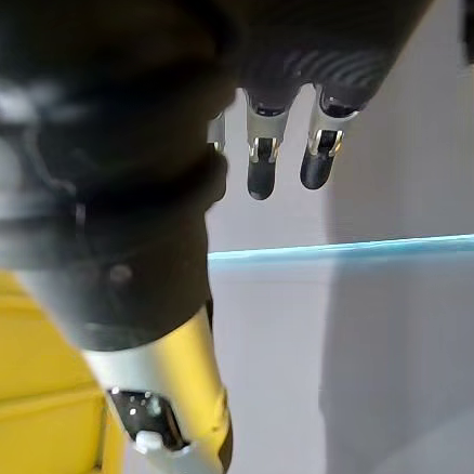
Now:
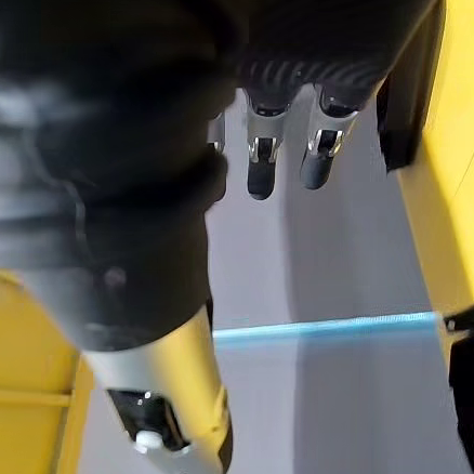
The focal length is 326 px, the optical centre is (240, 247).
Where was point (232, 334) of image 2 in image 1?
[258, 254]
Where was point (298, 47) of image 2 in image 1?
on the gripper
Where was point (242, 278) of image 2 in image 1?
[274, 198]
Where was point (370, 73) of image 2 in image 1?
on the gripper
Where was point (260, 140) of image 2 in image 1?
on the gripper
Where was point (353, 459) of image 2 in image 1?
[375, 368]
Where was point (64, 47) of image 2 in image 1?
on the gripper
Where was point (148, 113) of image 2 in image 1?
on the gripper
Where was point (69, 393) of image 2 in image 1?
hidden
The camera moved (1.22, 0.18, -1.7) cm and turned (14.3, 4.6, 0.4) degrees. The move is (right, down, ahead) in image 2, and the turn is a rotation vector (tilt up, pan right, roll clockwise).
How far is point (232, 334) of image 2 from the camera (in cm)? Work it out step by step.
In image 1: (258, 254)
Lens distortion: small
Corrected for the turn = (258, 254) rotated by (-14.3, -4.6, -0.4) degrees = (232, 338)
Shift in y = 338 - 334 = 4 px, too small to triangulate
Depth by eye: about 89.9 cm
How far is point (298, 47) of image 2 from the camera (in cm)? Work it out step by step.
In image 1: it moves with the camera, so can't triangulate
Depth by eye: about 7.2 cm
